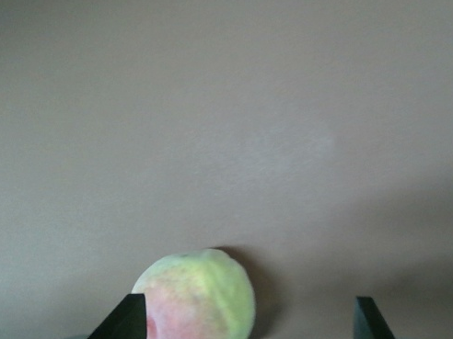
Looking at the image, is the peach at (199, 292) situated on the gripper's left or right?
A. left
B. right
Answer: A
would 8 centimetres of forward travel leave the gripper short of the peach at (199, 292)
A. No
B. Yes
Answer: A
